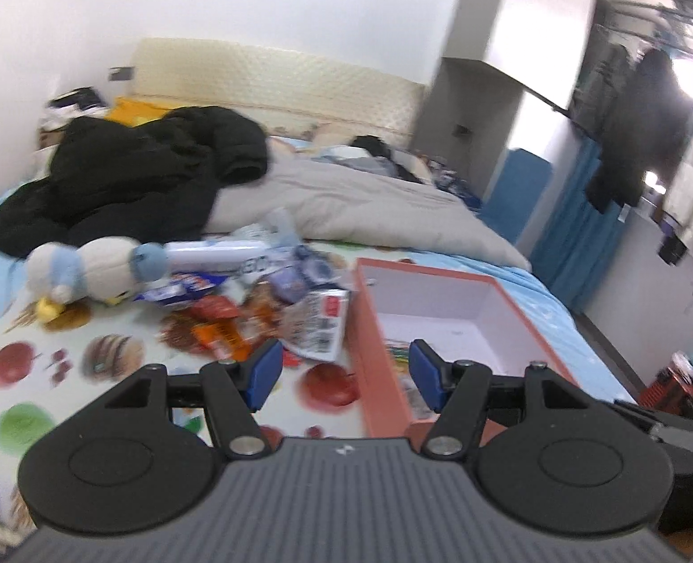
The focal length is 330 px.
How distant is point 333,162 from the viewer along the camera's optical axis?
1.319 metres

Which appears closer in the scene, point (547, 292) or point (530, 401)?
point (530, 401)

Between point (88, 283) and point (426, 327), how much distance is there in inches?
24.33

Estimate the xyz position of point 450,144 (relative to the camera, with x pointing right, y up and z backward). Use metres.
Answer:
(0.729, 0.949, -2.116)

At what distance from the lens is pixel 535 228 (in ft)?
7.256

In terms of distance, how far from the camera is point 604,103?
1.049 metres

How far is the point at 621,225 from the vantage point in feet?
5.397

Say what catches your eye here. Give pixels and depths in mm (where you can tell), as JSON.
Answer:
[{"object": "plush duck", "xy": [86, 270], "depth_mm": 400}, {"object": "grey quilt", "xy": [361, 207], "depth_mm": 927}, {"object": "red case", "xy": [676, 386]}, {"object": "white tube", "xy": [215, 254], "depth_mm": 593}]

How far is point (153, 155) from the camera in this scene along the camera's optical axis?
24.21 inches

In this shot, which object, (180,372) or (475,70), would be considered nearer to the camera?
(180,372)

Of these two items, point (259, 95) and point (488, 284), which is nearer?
point (488, 284)

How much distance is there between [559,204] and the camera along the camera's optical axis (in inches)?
82.35

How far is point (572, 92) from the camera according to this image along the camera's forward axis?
1.541m

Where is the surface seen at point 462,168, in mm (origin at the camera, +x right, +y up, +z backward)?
(794, 768, -2109)

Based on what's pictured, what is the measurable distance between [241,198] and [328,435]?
0.578 m

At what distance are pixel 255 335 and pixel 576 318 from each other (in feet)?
7.953

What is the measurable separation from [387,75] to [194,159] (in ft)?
5.008

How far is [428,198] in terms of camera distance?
1203 millimetres
